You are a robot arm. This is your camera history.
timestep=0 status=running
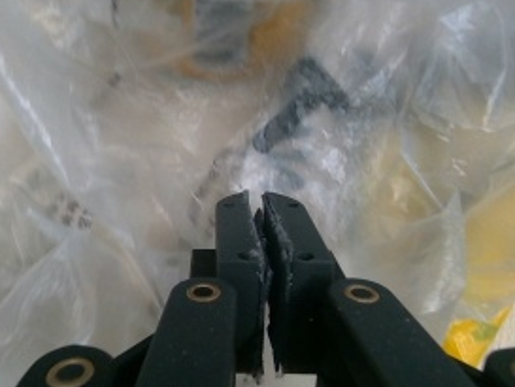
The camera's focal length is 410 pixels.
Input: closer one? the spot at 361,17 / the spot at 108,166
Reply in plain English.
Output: The spot at 108,166 is the nearer one.
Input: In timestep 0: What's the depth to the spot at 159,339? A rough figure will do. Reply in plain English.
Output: 6 centimeters or so.
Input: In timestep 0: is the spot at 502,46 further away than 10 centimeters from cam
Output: Yes
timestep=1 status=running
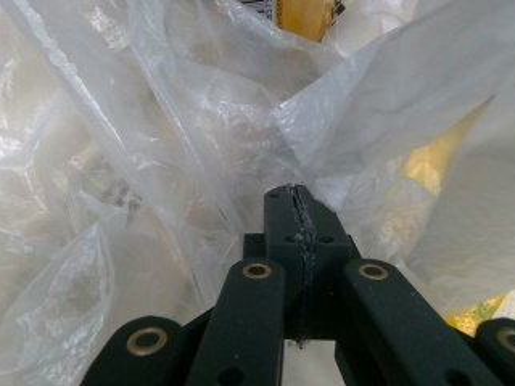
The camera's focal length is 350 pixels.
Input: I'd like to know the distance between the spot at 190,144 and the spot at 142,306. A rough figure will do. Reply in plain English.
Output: Close to 6 centimeters.
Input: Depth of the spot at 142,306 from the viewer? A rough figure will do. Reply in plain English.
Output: Maybe 13 centimeters.
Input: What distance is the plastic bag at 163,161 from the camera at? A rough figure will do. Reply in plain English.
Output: 14 centimeters.
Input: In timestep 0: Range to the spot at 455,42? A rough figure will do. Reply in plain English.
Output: About 15 centimeters.
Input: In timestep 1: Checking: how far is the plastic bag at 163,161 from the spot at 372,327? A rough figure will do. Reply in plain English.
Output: They're about 10 centimeters apart.
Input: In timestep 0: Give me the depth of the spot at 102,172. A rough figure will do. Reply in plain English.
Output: Maybe 12 centimeters.
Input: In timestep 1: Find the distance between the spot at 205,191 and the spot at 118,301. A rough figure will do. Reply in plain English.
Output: The distance is about 5 centimeters.
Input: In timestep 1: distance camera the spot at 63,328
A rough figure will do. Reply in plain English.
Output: 12 centimeters from the camera.
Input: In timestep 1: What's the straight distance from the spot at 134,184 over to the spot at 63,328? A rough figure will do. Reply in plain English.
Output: 5 centimeters or so.
